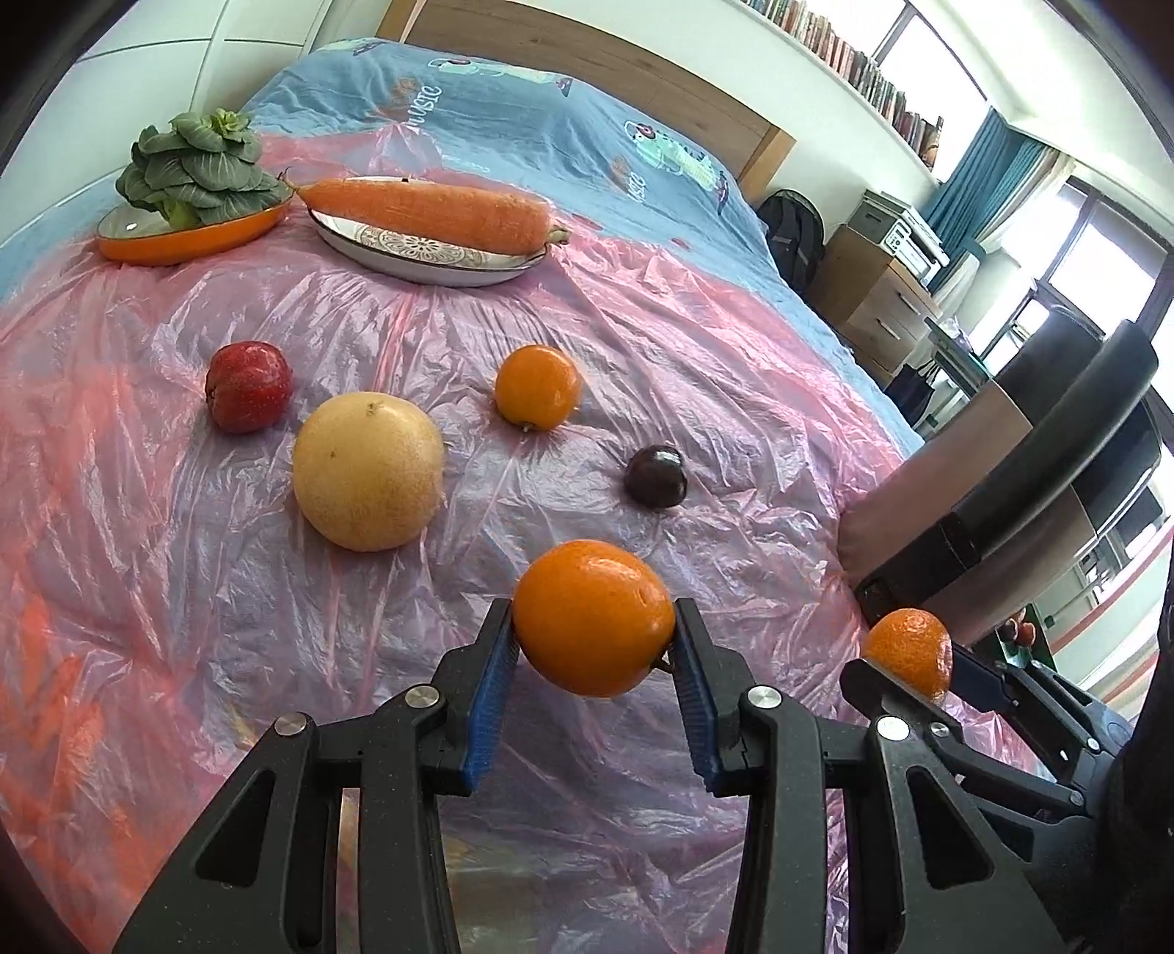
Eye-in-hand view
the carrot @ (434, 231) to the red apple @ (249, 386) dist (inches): 7.8
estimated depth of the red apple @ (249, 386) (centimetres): 11.8
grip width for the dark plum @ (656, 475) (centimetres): 2.9
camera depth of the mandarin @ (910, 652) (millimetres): 122
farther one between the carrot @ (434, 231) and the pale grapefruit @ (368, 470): carrot
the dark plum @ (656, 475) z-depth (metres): 0.191
